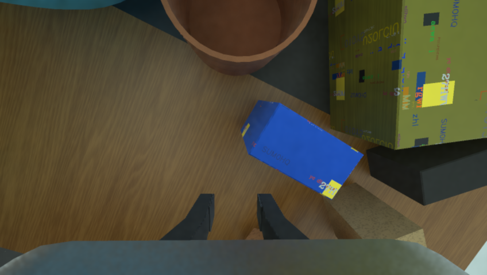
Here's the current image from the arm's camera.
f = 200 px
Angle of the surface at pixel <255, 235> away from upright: 0°
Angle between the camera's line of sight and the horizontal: 78°
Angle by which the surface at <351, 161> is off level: 0°
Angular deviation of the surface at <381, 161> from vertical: 0°
